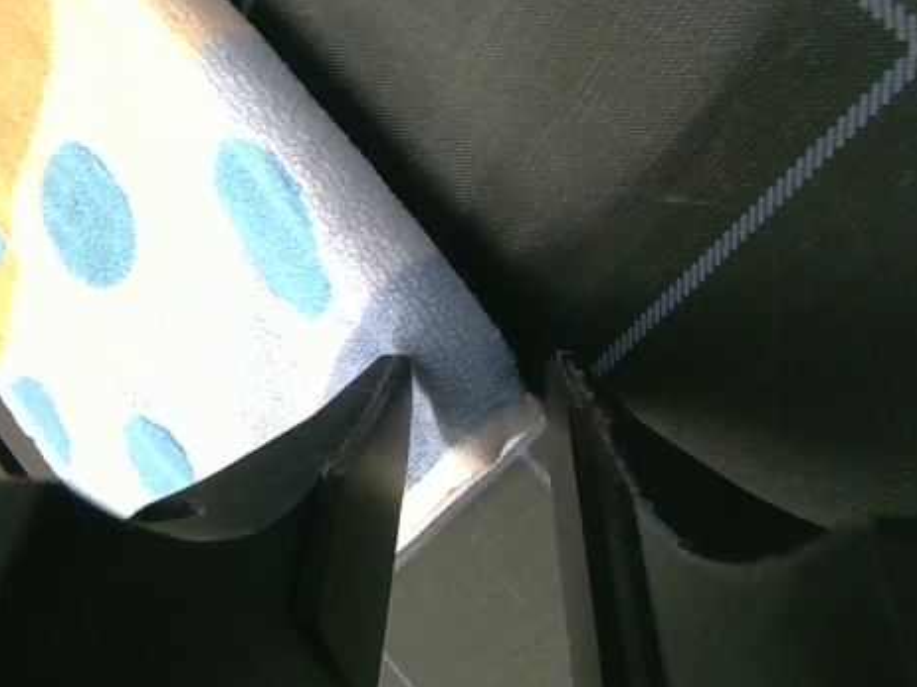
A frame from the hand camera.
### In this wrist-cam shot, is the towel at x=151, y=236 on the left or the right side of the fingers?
left

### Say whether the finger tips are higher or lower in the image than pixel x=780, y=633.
higher

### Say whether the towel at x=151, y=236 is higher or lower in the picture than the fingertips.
higher

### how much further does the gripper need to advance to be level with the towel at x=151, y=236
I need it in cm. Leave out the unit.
6.1

